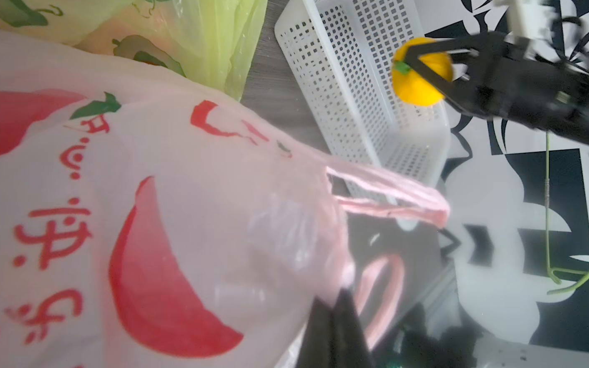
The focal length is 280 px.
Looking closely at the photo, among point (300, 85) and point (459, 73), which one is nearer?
point (459, 73)

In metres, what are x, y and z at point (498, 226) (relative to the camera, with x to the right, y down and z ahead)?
(0.499, 0.098, 0.643)

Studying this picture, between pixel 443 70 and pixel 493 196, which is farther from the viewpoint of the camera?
pixel 493 196

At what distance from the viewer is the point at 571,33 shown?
476 mm

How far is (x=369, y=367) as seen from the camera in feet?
0.218

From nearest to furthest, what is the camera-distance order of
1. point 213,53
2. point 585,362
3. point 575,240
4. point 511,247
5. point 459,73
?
point 213,53
point 459,73
point 585,362
point 575,240
point 511,247

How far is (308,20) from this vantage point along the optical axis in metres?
0.286

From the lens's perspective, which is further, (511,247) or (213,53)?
(511,247)

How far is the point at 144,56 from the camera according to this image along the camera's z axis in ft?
0.633

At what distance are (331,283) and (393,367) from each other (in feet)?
1.720

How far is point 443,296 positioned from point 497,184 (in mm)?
289

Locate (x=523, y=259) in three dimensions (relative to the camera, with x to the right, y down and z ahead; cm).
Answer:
(53.6, 16.6, 61.5)

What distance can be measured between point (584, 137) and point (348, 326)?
280 mm

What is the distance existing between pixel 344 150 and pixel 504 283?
0.588 m

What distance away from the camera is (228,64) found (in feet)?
0.715

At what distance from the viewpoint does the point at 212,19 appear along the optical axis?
18.0 cm

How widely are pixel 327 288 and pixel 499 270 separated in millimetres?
766

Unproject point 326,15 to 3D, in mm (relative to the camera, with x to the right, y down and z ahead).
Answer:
(52, -254, 420)

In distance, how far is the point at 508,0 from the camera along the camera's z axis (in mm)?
219

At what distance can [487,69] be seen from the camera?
0.698 feet

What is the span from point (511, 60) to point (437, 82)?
0.060 meters

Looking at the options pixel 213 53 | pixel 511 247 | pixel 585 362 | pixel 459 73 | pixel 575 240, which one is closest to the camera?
pixel 213 53

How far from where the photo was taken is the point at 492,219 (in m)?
0.648
